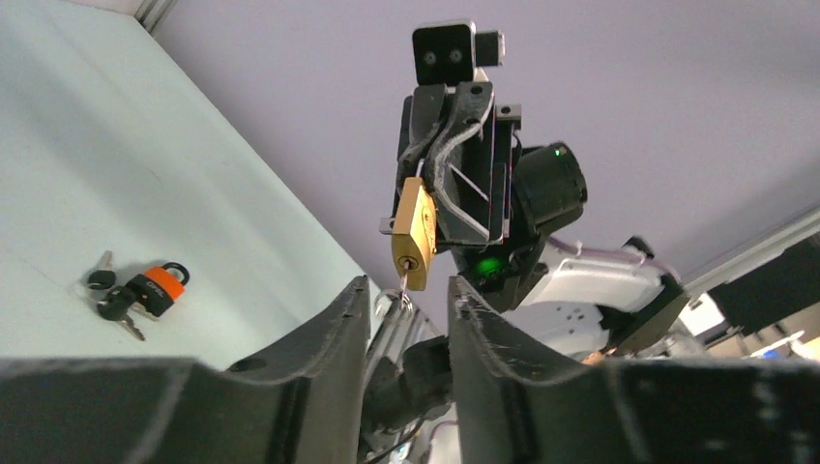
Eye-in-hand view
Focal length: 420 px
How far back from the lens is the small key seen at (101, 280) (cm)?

39.9 cm.

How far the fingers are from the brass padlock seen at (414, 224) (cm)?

2.6 cm.

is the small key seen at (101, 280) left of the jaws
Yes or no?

Yes.

